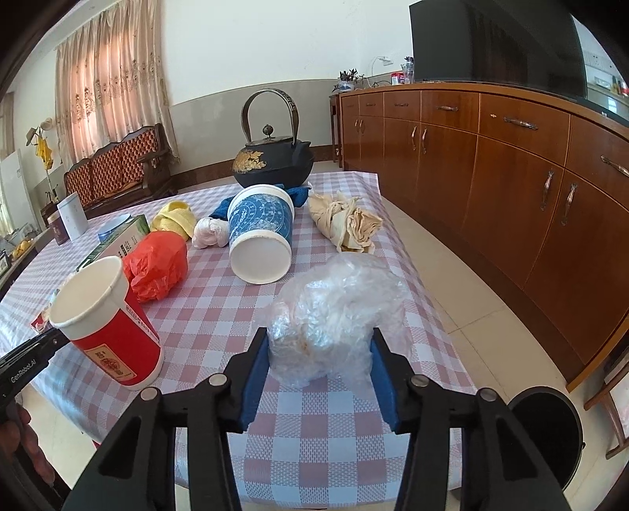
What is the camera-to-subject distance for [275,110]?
2.108 meters

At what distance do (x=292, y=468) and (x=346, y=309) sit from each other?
8.8 centimetres

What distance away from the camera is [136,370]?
0.387ft

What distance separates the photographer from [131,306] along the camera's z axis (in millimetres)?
116

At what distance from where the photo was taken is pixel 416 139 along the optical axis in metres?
1.024

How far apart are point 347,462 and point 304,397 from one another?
0.152 feet

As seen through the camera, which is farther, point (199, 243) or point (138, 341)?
point (199, 243)

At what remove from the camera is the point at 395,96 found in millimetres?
1042

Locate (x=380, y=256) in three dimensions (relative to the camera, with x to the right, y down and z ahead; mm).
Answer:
(61, -14, 229)

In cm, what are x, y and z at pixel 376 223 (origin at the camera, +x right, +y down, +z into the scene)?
(5.6, -4.6, 22.3)

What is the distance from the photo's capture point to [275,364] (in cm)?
10.6

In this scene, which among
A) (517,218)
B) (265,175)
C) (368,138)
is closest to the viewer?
(265,175)

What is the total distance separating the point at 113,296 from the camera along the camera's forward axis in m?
0.097

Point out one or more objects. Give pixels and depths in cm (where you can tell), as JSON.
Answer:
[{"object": "black kettle", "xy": [272, 162], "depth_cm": 34.8}, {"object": "blue patterned cup", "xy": [259, 235], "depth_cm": 18.2}, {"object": "dark bin", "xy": [547, 429]}, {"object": "crumpled clear plastic bag", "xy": [333, 309]}]

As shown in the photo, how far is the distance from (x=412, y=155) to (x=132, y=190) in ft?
7.050

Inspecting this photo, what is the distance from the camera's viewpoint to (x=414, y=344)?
0.480ft

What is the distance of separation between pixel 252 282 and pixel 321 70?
2.749 m

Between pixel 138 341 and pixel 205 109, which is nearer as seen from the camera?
pixel 138 341
